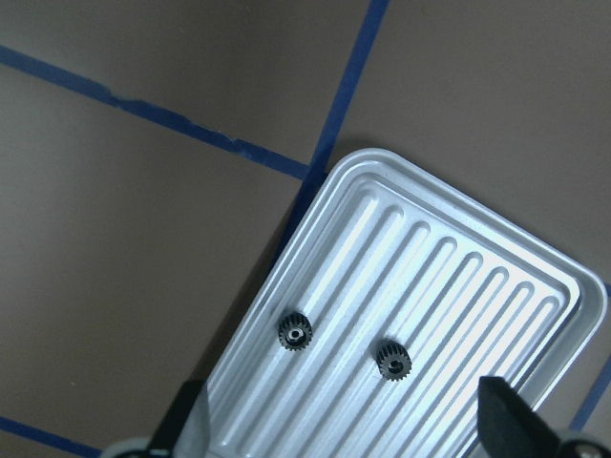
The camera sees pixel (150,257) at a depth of 10.7 inches.
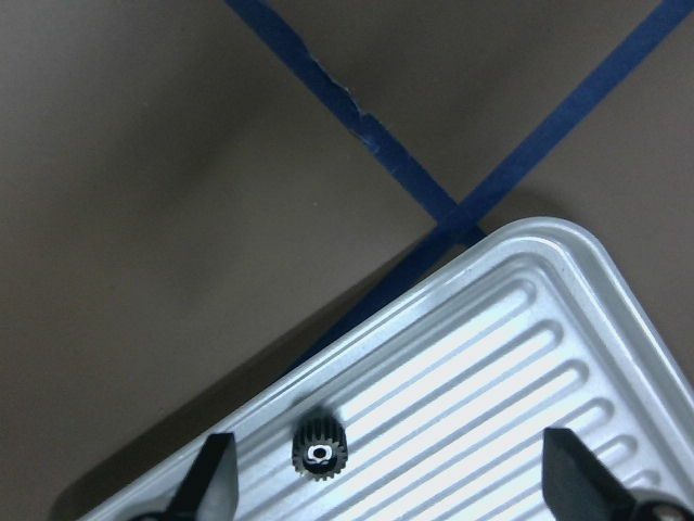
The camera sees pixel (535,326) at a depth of 7.7 inches.
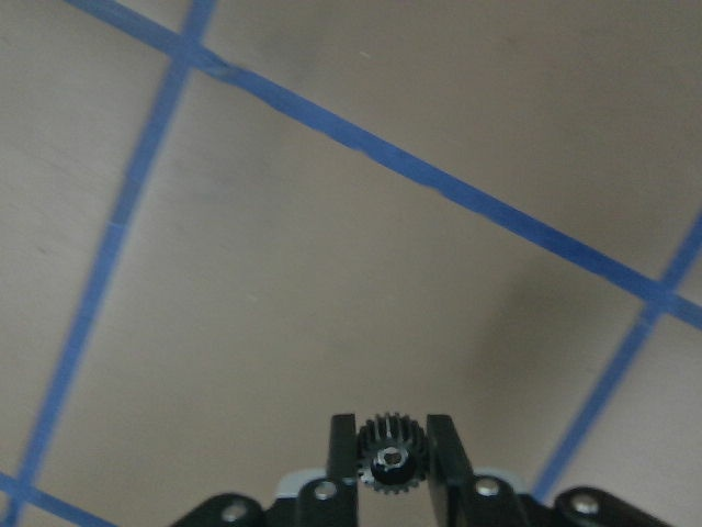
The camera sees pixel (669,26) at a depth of 8.4 inches.
